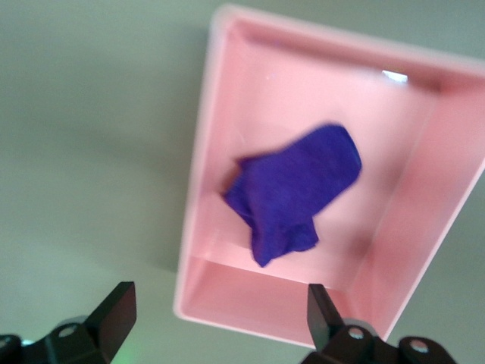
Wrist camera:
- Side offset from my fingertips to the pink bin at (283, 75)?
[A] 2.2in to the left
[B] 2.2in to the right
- [B] 2.2in to the right
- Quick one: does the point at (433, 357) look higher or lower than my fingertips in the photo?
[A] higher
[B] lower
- [B] lower
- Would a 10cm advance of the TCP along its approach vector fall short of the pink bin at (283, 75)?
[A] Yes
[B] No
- [A] Yes
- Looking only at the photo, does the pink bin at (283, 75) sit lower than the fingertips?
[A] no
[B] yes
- [A] no
